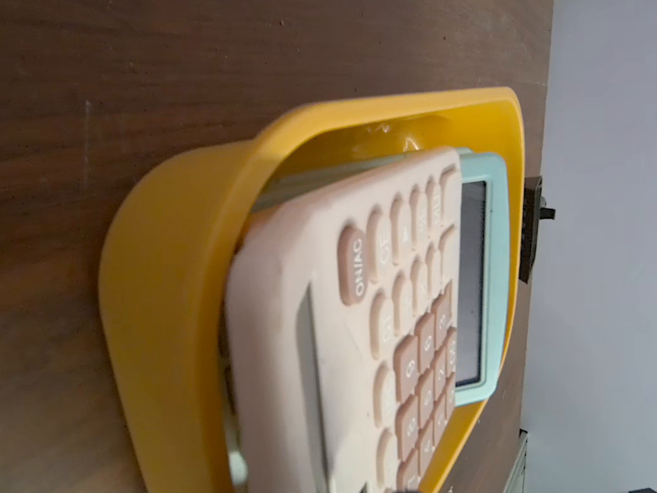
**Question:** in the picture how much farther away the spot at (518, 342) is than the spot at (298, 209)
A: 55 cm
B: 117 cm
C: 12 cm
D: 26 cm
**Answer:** A

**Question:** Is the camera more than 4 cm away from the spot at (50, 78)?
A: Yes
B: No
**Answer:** A

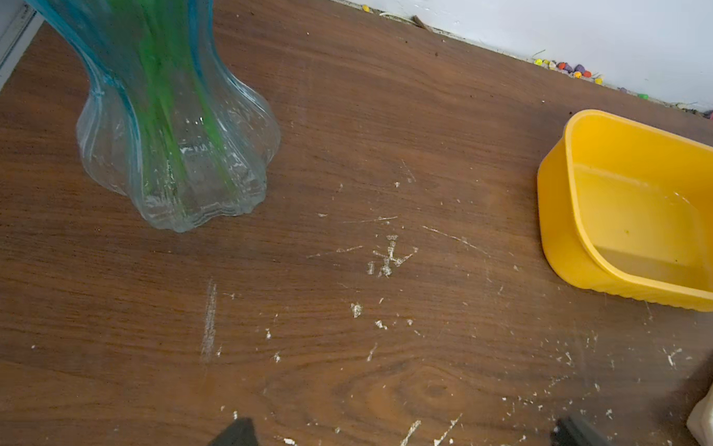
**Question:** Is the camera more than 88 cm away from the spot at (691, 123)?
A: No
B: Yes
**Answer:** A

